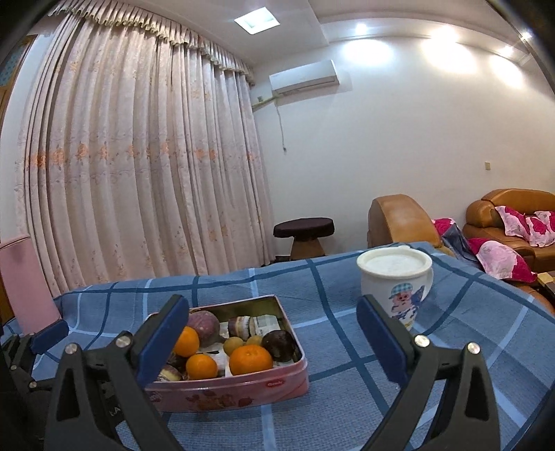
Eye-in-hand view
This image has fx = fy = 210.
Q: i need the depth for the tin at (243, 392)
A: 0.154 metres
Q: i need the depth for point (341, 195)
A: 2.341 metres
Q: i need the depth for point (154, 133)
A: 1.199 metres
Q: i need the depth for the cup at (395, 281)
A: 0.195 metres
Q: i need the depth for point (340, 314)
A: 0.295 metres
